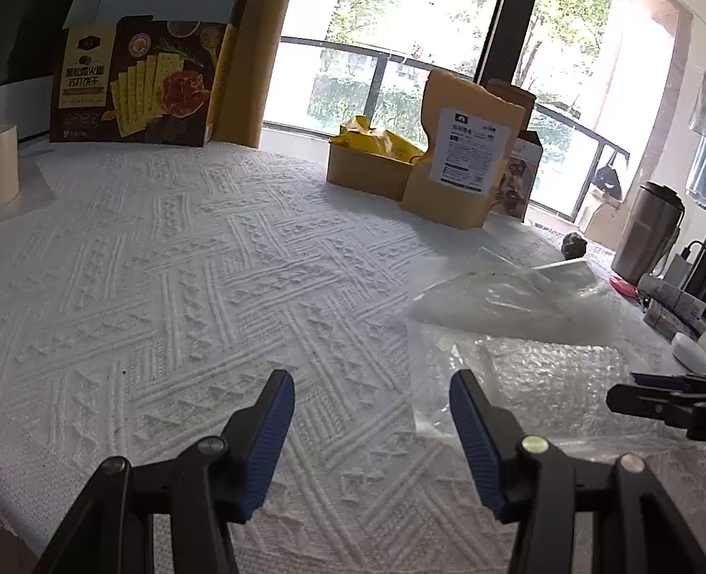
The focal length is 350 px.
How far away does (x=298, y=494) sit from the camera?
0.393 ft

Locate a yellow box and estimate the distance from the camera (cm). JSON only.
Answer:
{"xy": [370, 167], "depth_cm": 45.4}

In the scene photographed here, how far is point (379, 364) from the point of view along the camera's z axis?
195 mm

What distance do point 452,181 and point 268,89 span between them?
0.402m

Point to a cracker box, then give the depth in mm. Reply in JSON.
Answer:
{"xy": [143, 82], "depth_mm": 417}

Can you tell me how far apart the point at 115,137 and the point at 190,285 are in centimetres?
46.0

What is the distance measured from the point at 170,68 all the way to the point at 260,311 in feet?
1.570

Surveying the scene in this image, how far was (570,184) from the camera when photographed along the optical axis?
6.445 feet

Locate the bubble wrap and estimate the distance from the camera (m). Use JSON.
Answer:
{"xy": [546, 382], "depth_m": 0.206}

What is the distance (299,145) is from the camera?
1.979 metres

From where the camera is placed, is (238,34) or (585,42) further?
(585,42)

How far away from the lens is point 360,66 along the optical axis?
189.2cm

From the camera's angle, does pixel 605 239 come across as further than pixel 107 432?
Yes

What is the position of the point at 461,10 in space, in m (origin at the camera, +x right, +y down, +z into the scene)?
(0.655, -1.740, 1.599)

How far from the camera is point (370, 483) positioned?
130 mm

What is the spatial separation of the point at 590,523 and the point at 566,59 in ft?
8.357

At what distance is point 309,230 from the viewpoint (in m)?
0.327

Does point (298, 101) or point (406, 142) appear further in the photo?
point (298, 101)

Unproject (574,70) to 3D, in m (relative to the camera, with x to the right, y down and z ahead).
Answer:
(1.445, -1.447, 1.628)

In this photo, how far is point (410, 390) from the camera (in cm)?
18.2

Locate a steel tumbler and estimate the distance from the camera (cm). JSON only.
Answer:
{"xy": [648, 235], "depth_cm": 39.6}

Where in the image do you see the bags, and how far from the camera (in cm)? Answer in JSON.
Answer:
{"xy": [495, 303], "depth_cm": 25.5}

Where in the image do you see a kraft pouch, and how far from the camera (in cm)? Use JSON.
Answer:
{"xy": [461, 161], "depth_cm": 39.5}
